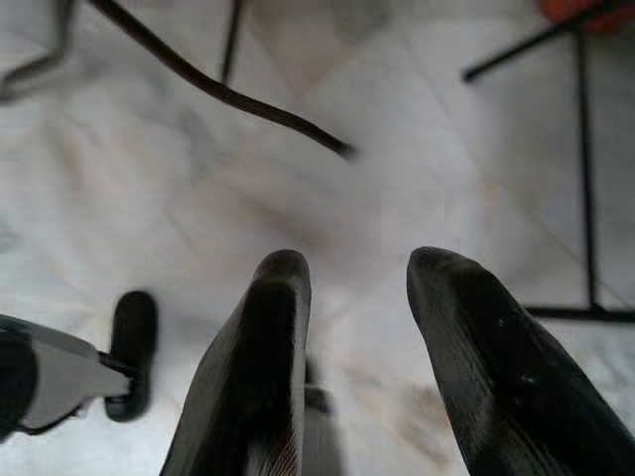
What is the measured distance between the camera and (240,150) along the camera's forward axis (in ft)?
2.267

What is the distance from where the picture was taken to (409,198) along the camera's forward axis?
681 millimetres

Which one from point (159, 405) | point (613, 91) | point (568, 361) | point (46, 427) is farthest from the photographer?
point (613, 91)

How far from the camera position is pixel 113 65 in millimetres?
759

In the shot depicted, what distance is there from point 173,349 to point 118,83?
0.500 metres

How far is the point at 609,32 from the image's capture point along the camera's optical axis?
0.858 meters

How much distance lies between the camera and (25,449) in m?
0.616

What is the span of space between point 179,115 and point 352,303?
44.9 centimetres

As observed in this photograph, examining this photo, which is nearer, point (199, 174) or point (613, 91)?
point (199, 174)

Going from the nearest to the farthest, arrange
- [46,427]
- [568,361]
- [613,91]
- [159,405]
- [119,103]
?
[568,361], [46,427], [159,405], [119,103], [613,91]

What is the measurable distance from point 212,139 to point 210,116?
4.5 centimetres

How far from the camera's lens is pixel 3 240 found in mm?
667

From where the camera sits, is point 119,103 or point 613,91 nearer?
point 119,103

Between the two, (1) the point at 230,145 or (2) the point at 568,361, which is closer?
(2) the point at 568,361

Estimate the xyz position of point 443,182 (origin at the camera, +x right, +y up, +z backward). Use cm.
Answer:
(21.9, 9.6, -69.8)

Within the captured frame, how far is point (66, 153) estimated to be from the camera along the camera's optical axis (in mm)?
708

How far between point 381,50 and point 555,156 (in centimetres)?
40.4

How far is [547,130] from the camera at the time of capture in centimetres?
79.9

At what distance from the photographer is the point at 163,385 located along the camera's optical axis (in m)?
0.632

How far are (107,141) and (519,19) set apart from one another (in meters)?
0.869

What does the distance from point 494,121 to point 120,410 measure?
81.6 centimetres

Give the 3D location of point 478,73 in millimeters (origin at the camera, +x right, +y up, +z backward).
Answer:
(317, 322, -781)

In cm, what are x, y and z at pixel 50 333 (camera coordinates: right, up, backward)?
(-27.2, -9.7, -40.6)
